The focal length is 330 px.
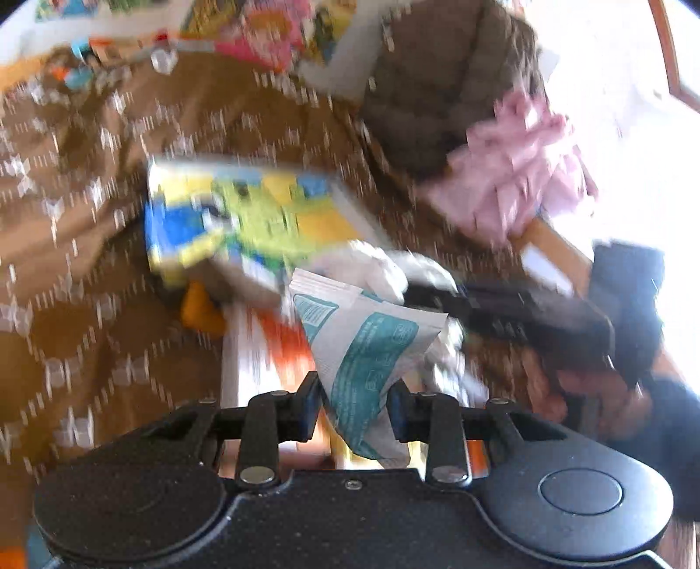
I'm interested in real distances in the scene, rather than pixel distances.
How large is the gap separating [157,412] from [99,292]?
0.416 feet

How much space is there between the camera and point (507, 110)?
24.44 inches

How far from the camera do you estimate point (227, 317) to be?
29.6cm

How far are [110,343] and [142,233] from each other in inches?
6.47

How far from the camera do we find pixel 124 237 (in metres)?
0.307

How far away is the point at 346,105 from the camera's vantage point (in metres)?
1.023

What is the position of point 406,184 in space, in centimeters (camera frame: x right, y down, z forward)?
(11.1, -25.2, 66.4)

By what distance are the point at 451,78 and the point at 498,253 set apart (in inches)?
21.10

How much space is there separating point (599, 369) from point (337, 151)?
2.080 ft

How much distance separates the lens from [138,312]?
256mm

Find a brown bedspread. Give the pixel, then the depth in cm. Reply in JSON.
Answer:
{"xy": [87, 245], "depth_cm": 24.0}

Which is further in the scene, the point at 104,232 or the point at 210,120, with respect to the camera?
the point at 210,120

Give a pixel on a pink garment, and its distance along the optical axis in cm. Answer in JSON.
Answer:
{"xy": [516, 175], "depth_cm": 59.9}

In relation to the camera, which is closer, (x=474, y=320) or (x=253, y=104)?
(x=474, y=320)

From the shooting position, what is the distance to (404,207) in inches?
26.12

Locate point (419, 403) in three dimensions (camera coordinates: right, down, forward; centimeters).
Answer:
(2.1, 3.3, 10.3)

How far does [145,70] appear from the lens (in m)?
0.398

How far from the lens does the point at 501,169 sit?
601 millimetres

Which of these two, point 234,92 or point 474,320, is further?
point 234,92
